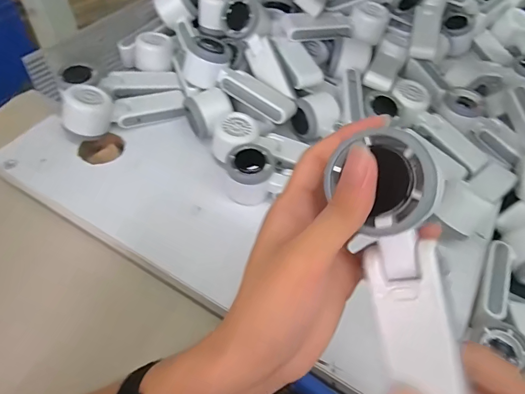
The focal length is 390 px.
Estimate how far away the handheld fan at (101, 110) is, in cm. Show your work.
Edge pixels: (62, 106), (183, 114)
True size ≈ 17.0 cm
Apparent size = √((183 − 62)² + (114 − 106)²) = 121 px
Depth = focal length × true size ÷ apparent size = 390 × 17.0 ÷ 121 = 54.8 cm
